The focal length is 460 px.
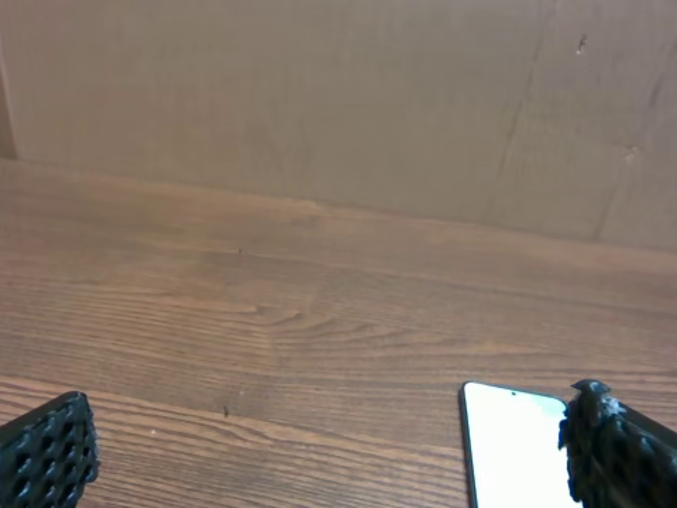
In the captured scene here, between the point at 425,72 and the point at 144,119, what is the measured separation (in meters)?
0.37

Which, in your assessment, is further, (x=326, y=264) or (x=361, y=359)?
(x=326, y=264)

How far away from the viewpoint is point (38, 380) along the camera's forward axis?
306 mm

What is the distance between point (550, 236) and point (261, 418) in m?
0.48

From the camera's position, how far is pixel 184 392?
1.026 feet

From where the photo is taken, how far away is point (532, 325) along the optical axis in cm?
43.4

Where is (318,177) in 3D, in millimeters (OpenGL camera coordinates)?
(-28, 103, -619)

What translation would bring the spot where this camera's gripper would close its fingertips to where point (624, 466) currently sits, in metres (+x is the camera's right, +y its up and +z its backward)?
(0.053, -0.001, 0.018)

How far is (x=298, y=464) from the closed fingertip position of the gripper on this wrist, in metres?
0.20

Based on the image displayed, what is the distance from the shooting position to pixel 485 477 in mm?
283

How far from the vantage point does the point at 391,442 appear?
30.0 centimetres

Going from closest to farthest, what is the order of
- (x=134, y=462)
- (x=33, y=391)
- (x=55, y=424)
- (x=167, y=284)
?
(x=55, y=424) < (x=134, y=462) < (x=33, y=391) < (x=167, y=284)

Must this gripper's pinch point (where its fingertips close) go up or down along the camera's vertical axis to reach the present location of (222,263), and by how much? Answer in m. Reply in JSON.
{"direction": "up", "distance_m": 0.024}

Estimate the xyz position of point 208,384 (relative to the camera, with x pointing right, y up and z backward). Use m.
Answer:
(-0.093, -0.093, -0.322)

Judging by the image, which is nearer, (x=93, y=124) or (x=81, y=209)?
(x=81, y=209)

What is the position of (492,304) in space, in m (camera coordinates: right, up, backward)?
(0.151, -0.049, -0.458)

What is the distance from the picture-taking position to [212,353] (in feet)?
1.15

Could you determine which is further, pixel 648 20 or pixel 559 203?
pixel 559 203

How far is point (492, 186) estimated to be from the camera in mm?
605

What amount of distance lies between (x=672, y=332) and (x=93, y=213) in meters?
0.63

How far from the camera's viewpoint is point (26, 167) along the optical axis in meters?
0.63

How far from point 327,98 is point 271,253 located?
218 mm

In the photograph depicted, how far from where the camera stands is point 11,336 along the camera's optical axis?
338 mm

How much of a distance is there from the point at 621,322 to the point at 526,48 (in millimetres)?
316

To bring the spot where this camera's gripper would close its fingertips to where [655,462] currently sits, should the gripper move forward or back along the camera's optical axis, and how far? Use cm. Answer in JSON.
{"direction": "back", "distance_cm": 2.3}

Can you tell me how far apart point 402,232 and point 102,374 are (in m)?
0.38

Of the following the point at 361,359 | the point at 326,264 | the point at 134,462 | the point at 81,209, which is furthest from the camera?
the point at 81,209
